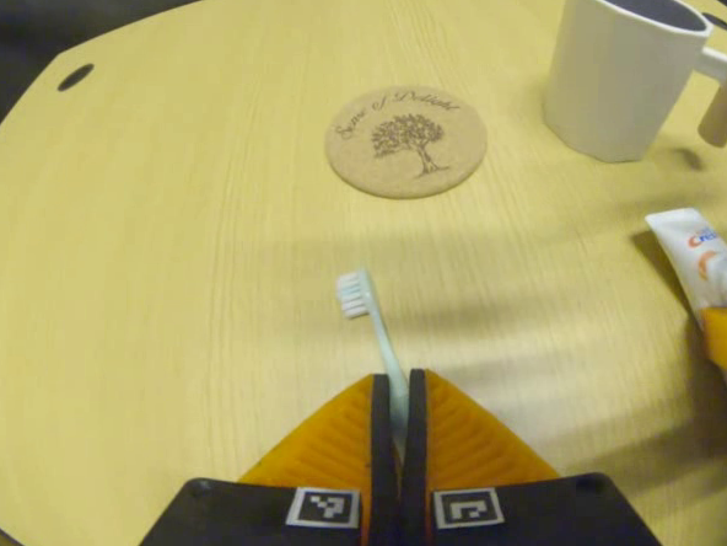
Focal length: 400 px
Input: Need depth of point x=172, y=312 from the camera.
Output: around 0.186 meters
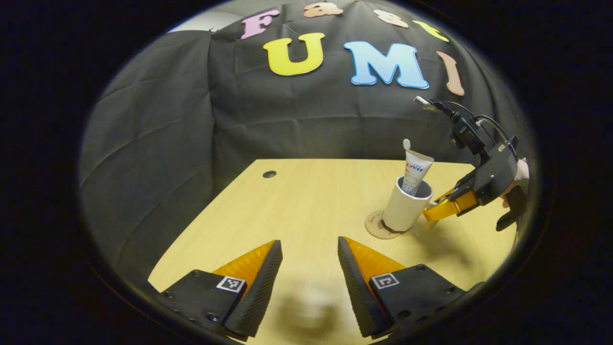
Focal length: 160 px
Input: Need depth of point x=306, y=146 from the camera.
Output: around 0.799 meters
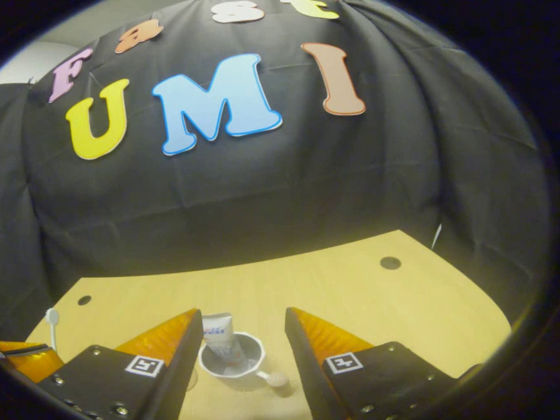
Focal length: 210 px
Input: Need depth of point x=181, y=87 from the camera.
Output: around 0.435 meters
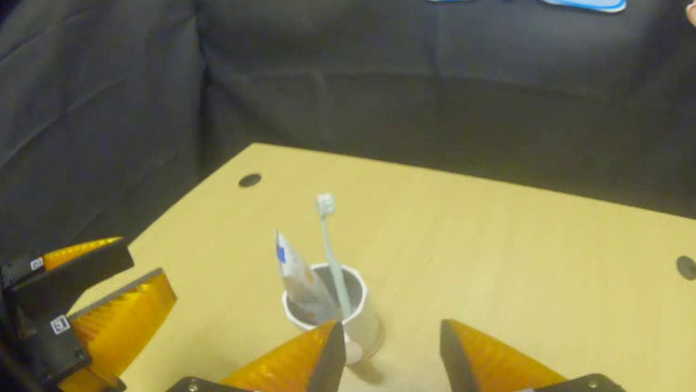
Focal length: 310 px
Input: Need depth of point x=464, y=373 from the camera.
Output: around 0.090 meters
